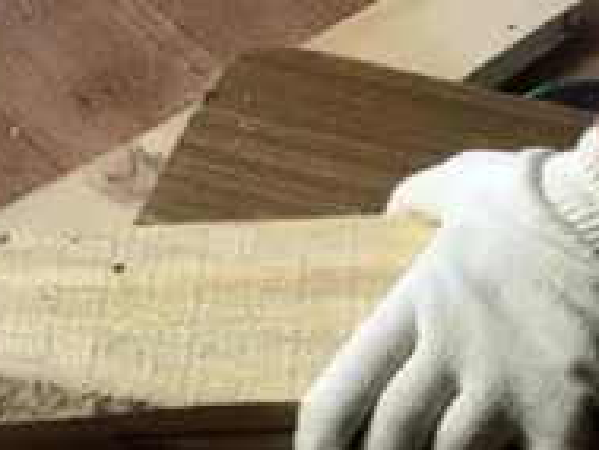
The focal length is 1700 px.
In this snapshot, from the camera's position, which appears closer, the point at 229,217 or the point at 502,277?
the point at 502,277

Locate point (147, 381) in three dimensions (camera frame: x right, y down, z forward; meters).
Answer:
(-0.06, 0.06, 0.65)

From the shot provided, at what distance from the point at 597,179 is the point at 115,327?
7.8 inches

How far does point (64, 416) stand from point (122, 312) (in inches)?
2.2

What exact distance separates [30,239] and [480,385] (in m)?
0.21

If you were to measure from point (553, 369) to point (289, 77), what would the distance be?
9.7 inches

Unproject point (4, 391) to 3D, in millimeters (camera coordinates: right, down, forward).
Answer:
(-113, 64, 653)

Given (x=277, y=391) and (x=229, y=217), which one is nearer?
(x=277, y=391)

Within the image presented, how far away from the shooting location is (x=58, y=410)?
647mm

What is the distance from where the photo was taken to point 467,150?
0.77 m

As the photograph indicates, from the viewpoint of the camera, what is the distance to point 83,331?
0.67 meters

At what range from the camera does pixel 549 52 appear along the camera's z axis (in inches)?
53.0

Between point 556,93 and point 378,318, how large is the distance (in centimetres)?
65

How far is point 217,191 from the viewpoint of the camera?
0.78m

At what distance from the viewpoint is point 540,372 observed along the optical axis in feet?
2.03

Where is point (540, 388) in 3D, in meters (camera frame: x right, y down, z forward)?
(0.09, 0.06, 0.62)

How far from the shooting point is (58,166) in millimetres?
1279

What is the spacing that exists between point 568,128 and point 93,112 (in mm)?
594

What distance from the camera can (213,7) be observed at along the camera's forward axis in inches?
54.4

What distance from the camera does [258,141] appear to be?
2.60 ft
